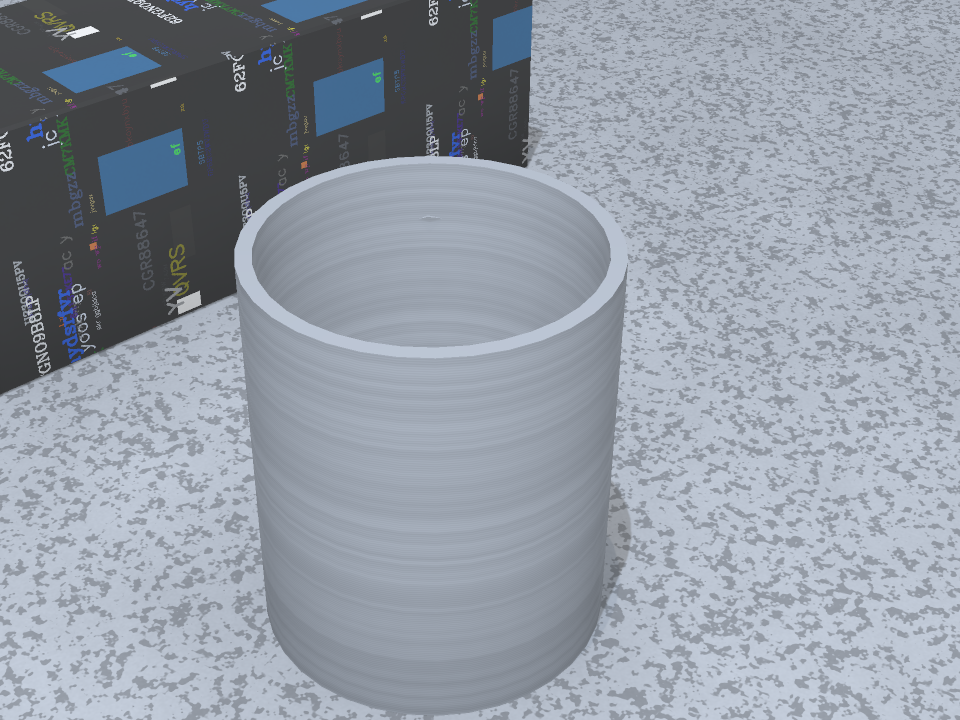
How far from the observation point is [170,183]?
1.228 ft

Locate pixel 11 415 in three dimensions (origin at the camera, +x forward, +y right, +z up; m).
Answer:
(0.361, -0.111, -0.013)

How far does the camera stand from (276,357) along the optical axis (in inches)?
9.92

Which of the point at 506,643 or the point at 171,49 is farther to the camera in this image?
the point at 171,49

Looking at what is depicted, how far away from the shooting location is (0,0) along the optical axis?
0.573 m

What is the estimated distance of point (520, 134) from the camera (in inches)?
18.01

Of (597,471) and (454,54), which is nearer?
(597,471)

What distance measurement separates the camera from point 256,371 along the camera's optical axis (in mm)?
261

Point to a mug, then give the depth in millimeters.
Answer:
(432,452), 249 millimeters

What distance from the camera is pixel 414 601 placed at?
26.9 cm

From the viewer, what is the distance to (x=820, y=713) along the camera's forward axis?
0.287 metres

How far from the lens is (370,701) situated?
28.6cm

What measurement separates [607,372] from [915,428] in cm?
12.7

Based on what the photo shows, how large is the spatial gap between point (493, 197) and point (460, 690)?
9.4 cm

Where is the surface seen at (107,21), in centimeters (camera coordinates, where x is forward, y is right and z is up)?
(38.7, -9.5, 8.6)

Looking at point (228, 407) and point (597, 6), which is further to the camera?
point (597, 6)

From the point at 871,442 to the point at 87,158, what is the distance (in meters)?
0.195

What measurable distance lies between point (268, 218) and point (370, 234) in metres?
0.029
